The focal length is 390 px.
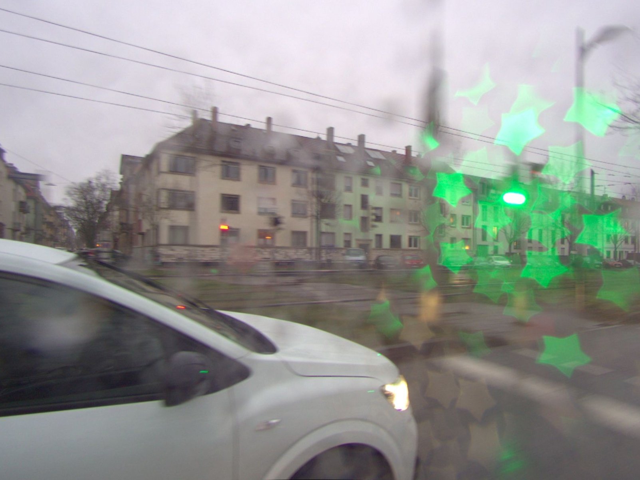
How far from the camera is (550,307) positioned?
9.74 meters

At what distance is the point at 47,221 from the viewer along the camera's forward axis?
11972 mm

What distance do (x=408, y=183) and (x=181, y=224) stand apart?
28718 millimetres

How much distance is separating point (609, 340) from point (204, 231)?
34074mm

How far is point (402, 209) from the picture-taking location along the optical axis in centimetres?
4976

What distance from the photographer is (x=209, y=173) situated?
3716 cm

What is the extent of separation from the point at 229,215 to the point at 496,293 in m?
30.0

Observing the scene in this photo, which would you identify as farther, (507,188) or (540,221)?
(540,221)

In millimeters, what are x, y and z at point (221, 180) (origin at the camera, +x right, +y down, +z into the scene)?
(-9448, -5476, 37800)

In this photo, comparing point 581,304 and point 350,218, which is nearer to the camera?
point 581,304

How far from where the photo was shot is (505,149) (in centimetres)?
812

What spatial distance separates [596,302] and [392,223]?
3867cm

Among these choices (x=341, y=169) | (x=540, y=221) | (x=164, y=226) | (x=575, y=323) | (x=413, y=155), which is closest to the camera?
(x=413, y=155)

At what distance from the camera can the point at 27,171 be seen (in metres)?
11.7

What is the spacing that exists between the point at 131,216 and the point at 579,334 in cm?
6228

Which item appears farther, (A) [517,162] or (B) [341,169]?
(B) [341,169]

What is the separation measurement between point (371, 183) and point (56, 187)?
125 ft

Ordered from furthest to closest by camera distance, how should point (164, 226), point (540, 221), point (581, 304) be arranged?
point (540, 221)
point (164, 226)
point (581, 304)

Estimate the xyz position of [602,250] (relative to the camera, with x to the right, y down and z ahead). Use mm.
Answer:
(54599, 1872, 76875)

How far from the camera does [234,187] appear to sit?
3838 cm

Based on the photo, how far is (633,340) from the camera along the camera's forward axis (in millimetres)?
6583

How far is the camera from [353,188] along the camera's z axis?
1805 inches

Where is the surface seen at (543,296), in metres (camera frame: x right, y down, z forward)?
(6.63, 1.60, 11.76)
